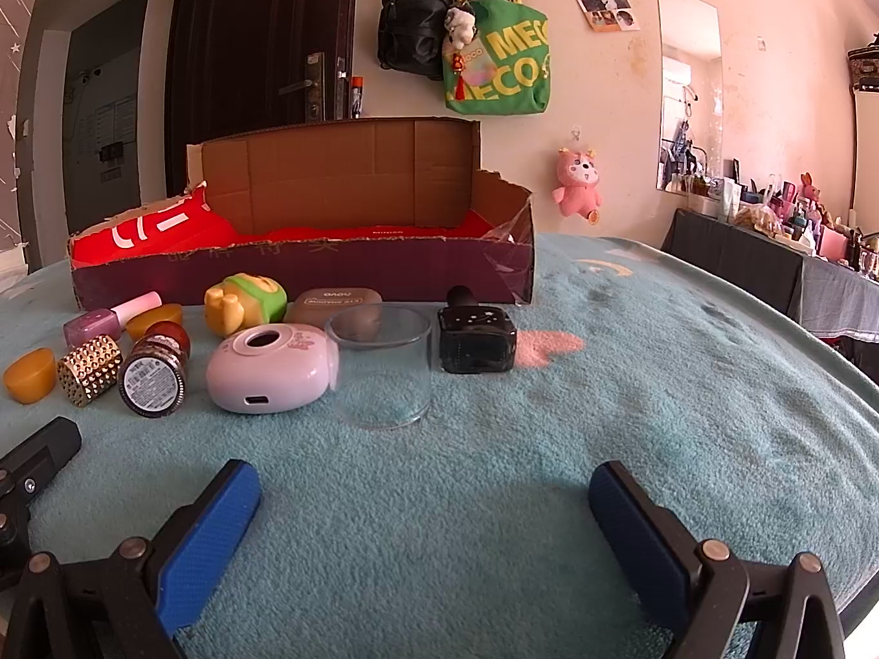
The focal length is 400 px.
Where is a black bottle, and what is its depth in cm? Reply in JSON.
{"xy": [476, 334], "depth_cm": 16.6}
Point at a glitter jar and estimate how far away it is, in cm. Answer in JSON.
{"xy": [155, 376], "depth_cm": 13.0}
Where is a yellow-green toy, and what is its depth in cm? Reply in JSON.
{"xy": [246, 301], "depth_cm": 18.2}
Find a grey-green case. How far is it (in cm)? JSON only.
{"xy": [333, 305], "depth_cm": 19.4}
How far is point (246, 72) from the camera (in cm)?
87.4
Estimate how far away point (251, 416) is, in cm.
13.8
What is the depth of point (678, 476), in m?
0.107
